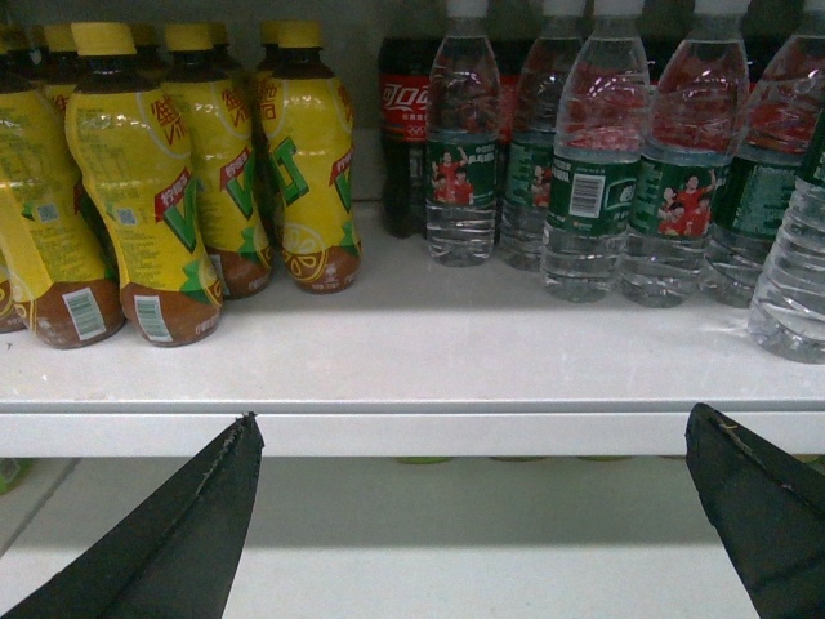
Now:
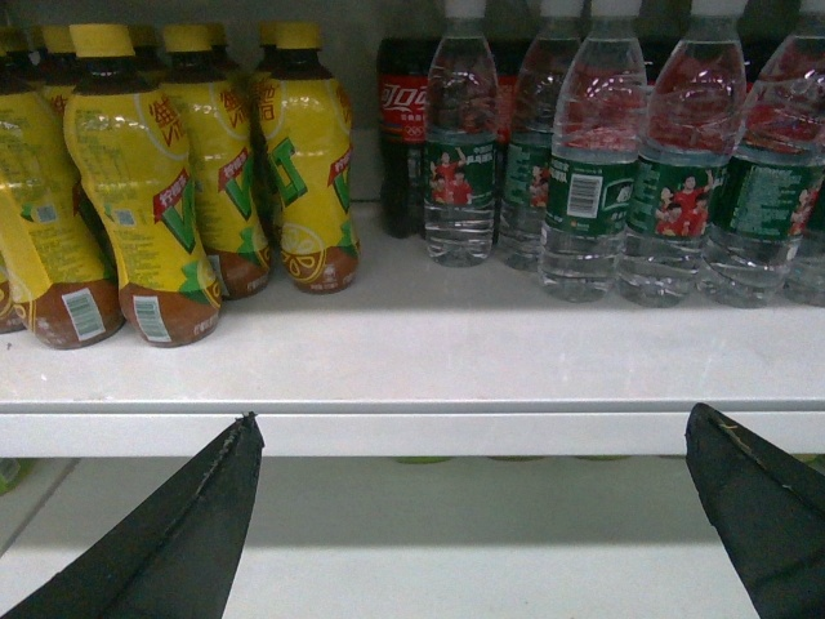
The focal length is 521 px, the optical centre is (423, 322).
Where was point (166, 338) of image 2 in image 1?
[168, 338]
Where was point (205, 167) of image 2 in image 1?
[207, 166]
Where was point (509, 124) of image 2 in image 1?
[511, 124]
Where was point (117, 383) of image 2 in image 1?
[118, 383]
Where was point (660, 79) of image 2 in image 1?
[663, 78]
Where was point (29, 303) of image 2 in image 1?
[29, 303]
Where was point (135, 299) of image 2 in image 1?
[137, 299]
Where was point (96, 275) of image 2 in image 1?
[96, 274]
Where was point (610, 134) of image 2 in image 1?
[612, 134]
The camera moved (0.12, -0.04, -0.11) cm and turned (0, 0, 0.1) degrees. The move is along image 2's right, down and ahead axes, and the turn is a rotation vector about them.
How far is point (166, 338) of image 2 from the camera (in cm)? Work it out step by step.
In image 1: (168, 338)
Lens distortion: small
With the camera's turn undone = (168, 338) rotated by (0, 0, -0.1) degrees = (168, 338)
Disparity in x = 168 - 166 = 2 px, too small to triangulate
Depth ≈ 36.4 cm
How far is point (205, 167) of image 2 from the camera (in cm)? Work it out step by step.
In image 1: (207, 166)
Lens distortion: small
With the camera's turn undone = (207, 166) rotated by (0, 0, -0.1) degrees = (207, 166)
Disparity in x = 207 - 205 = 2 px, too small to triangulate
Depth ≈ 37.1 cm
